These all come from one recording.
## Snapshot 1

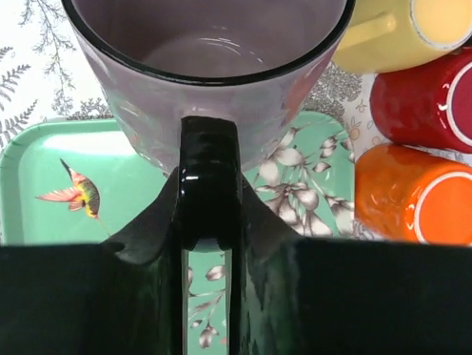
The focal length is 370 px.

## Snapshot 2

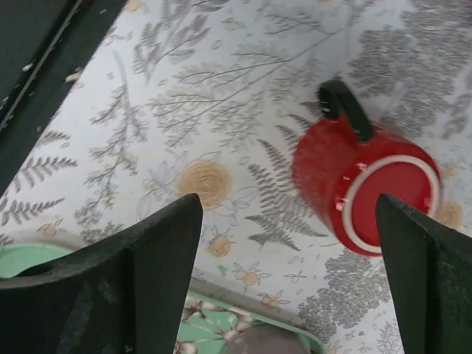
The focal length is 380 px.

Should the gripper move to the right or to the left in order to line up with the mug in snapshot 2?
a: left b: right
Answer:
b
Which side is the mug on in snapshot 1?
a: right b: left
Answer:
a
